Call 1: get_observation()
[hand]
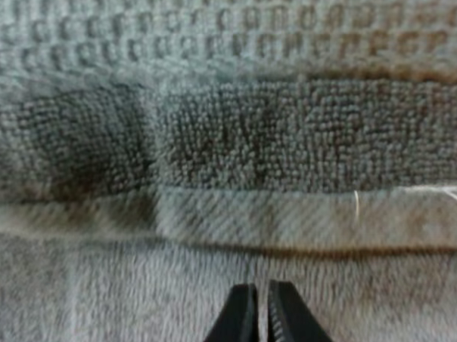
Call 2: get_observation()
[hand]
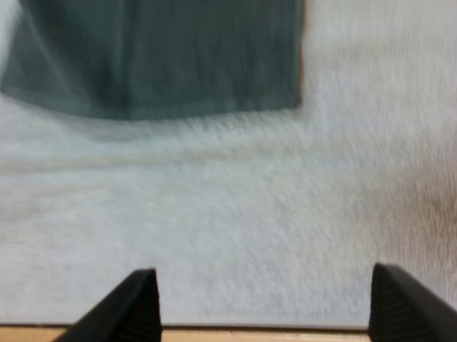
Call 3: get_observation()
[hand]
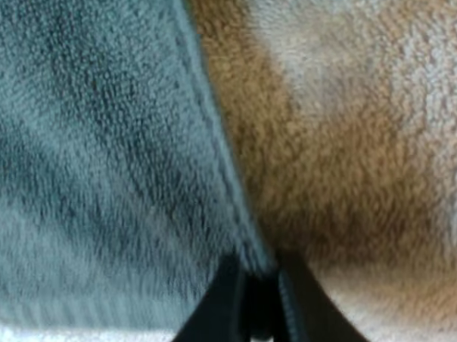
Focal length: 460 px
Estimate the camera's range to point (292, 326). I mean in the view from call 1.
around 7.8 cm
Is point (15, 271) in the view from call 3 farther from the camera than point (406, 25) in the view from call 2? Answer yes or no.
no
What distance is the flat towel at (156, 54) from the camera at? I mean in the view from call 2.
around 36.3 cm
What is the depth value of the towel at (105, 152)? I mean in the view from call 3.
around 14.2 cm
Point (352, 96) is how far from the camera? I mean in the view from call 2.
around 32.0 cm
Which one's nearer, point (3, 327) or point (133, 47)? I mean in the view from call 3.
point (133, 47)
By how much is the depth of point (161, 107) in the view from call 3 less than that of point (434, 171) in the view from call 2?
16.9 cm
